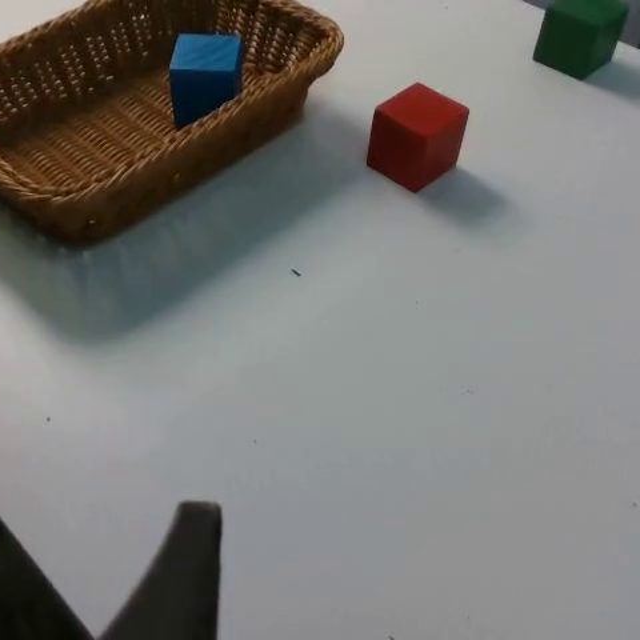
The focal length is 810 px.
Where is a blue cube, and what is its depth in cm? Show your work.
Position in the image: (206, 79)
Edges: (169, 80), (240, 82)
Span in pixels = √((240 - 169)² + (82 - 80)²) = 71 px
Physical span ≈ 5.3 cm
Distance from the camera = focal length × physical span / span in pixels = 810 × 5.3 / 71 = 60.5 cm
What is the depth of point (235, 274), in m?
0.55
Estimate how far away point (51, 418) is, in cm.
47.4
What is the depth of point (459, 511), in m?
0.43
